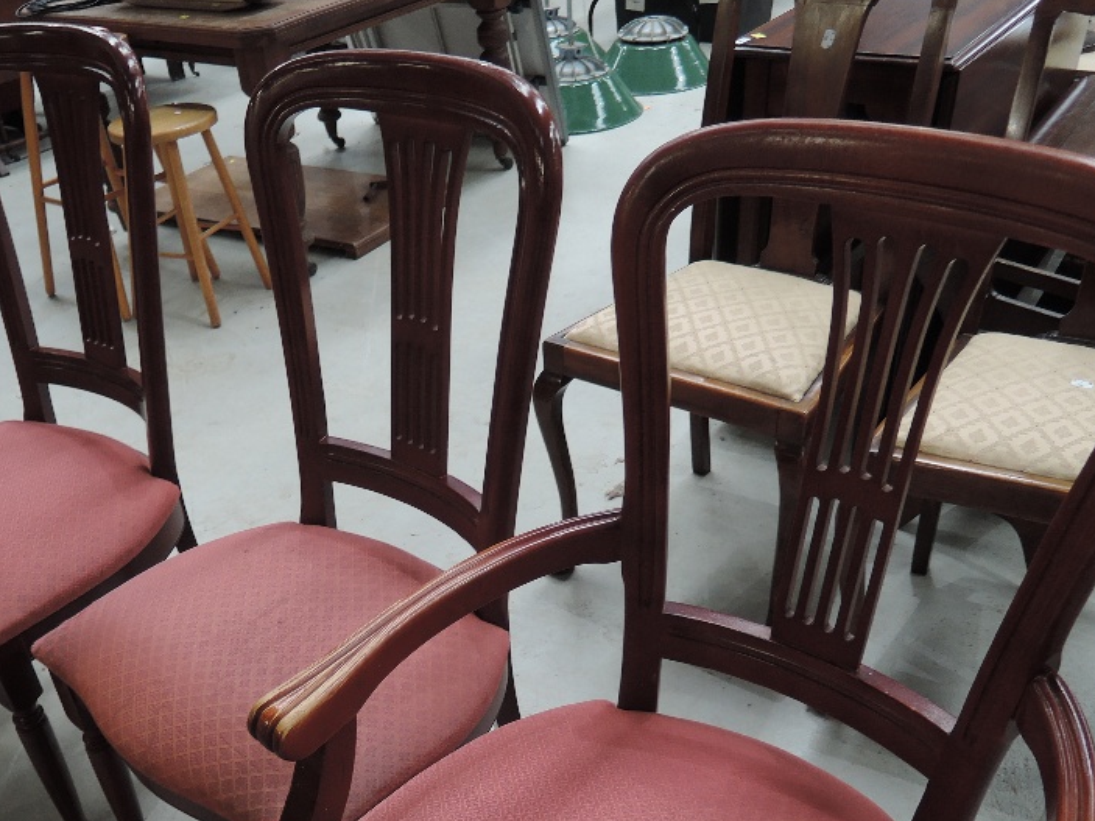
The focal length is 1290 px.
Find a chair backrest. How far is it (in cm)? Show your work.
Pixel: (419, 271)
Opposite edges: (401, 52), (433, 514)
Span in pixels = sqrt((433 - 401)^2 + (514 - 52)^2) = 463 px
Real span ≈ 45.9 cm
Depth = focal length * real span / span in pixels = 1290 * 45.9 / 463 = 127.9 cm
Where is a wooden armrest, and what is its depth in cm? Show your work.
Pixel: (415, 627)
Opposite edges: (253, 736), (614, 511)
Span in pixels = sqrt((614 - 253)^2 + (736 - 511)^2) = 425 px
Real span ≈ 34.0 cm
Depth = focal length * real span / span in pixels = 1290 * 34.0 / 425 = 103.2 cm
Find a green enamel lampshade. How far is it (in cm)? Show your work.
Pixel: (658, 56)
Opposite edges: (614, 44), (704, 70)
Span in pixels = sqrt((704 - 614)^2 + (70 - 44)^2) = 94 px
Real span ≈ 29.3 cm
Depth = focal length * real span / span in pixels = 1290 * 29.3 / 94 = 402.1 cm
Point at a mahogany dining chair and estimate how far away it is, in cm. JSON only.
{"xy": [28, 472], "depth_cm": 157.3}
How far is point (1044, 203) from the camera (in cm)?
89.0
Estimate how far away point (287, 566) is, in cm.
138.2
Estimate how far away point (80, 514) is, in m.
1.506
